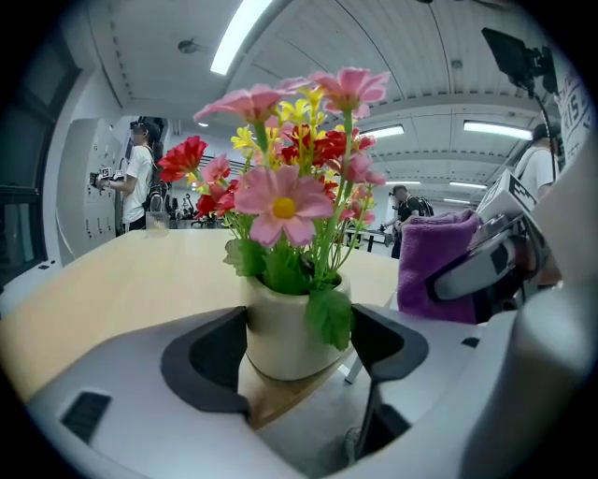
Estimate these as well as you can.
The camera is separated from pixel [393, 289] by 28.7 cm.
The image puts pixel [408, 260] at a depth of 10.7 cm.
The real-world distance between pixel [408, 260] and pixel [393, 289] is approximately 23.9 cm.
